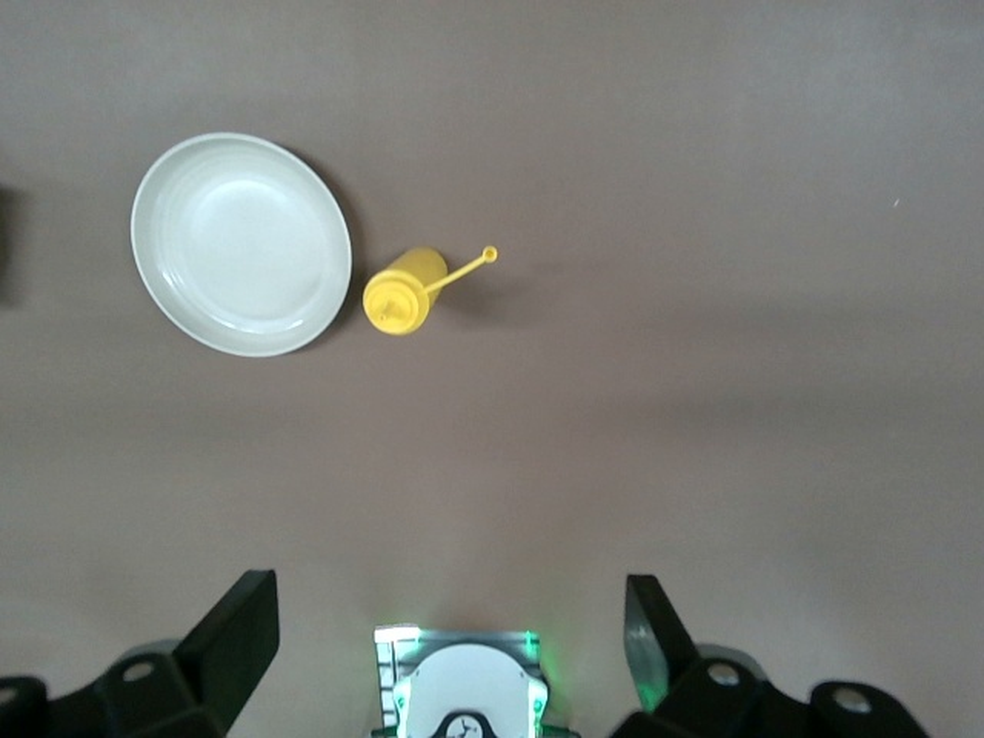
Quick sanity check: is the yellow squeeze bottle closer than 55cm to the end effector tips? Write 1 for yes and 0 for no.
1
